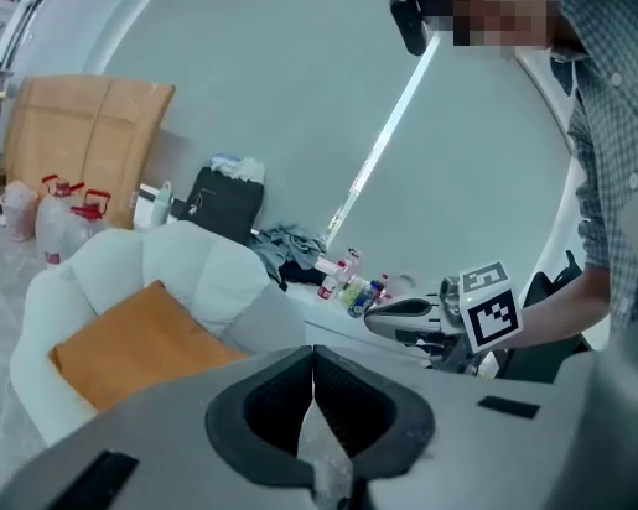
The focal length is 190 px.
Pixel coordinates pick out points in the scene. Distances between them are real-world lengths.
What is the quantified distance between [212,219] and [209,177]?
0.192 metres

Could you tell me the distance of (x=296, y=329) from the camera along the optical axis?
603mm

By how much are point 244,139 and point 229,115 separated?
14.2cm

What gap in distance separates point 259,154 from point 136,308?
0.798 meters

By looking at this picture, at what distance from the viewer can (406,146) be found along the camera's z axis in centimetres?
84.2

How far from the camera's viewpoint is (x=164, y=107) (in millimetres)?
473

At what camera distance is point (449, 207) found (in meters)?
0.962

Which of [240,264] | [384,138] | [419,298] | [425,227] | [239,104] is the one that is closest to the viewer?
[419,298]

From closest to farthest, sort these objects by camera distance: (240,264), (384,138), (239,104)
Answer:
(240,264), (239,104), (384,138)

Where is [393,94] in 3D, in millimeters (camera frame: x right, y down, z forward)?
(385, -810, 747)

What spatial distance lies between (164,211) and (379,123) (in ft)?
3.619

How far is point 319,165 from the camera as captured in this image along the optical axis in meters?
0.870

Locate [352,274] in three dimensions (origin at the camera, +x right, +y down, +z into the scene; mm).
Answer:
(167, 95, 922)

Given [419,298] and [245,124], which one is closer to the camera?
[419,298]

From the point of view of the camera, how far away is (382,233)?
39.74 inches

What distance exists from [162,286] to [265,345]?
1.243 ft

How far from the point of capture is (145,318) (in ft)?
1.068

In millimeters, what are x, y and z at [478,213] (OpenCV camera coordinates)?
(1014, -263, 980)

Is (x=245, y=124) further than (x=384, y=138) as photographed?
No

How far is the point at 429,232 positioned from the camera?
101.4 cm

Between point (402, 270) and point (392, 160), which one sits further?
point (402, 270)

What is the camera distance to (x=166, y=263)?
0.493 metres

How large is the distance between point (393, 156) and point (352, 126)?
25.2cm
